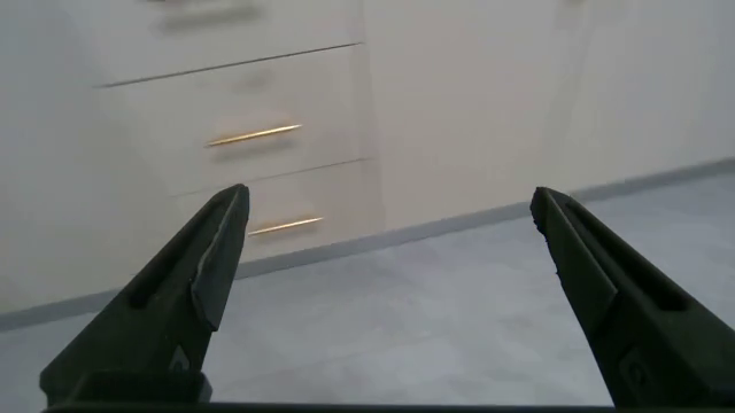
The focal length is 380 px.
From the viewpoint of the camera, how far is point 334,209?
88.2 cm

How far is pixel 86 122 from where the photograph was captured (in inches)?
23.92

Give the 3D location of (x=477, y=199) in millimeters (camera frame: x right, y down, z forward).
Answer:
(293, -14, 983)

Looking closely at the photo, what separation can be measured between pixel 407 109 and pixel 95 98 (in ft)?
1.762

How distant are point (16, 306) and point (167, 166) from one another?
579 mm

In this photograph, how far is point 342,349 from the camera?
84.7cm

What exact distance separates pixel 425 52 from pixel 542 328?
0.658 m

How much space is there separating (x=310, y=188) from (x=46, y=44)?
0.487 metres

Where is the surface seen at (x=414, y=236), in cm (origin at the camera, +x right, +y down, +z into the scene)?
(13.1, 8.9, 102.0)

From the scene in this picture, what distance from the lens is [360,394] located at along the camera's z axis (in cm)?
78.3

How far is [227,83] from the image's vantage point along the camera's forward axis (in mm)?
622

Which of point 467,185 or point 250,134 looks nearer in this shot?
point 250,134

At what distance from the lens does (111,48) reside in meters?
0.545

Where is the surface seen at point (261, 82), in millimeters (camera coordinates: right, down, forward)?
(-179, -209, 635)

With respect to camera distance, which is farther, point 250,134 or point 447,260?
point 447,260

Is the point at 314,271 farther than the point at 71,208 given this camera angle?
Yes

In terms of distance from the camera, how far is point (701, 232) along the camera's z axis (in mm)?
1012

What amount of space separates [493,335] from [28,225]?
39.18 inches

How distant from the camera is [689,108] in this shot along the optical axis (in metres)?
0.922

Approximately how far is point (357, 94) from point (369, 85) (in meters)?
0.027

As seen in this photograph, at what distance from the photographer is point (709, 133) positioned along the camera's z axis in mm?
1008
